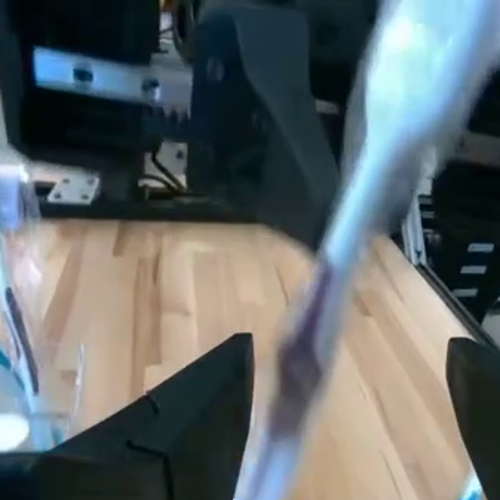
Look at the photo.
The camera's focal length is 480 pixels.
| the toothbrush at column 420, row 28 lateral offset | right: 12 millimetres |
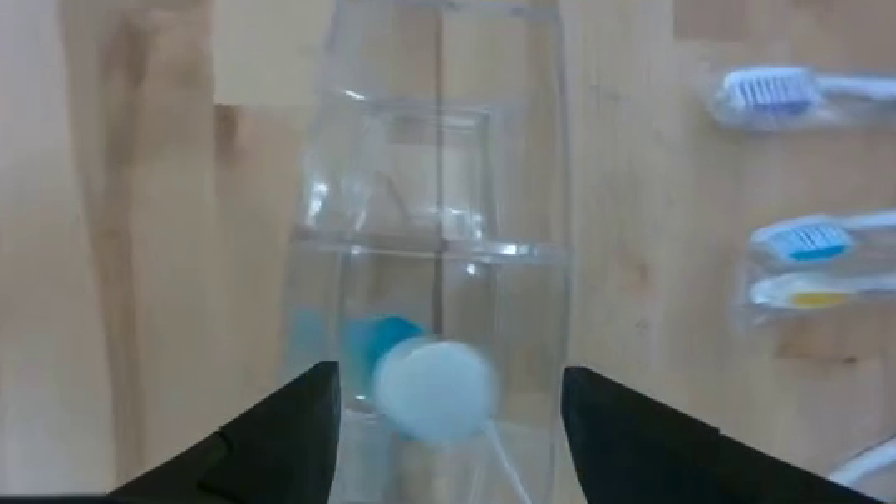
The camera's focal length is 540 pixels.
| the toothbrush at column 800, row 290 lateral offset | right: 133 millimetres |
